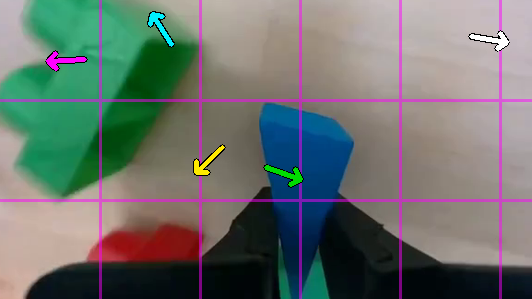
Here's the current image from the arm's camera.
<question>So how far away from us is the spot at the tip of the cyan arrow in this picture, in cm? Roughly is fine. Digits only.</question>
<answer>10</answer>
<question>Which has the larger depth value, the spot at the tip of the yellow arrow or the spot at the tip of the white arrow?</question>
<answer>spot at the tip of the yellow arrow</answer>
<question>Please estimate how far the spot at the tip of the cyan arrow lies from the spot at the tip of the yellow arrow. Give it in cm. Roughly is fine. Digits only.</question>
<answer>6</answer>
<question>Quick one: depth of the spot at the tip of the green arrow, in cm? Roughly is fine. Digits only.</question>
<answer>8</answer>
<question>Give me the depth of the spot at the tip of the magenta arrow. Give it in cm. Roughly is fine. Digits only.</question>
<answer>12</answer>
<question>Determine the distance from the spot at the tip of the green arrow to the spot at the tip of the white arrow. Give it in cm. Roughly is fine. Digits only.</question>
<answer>8</answer>
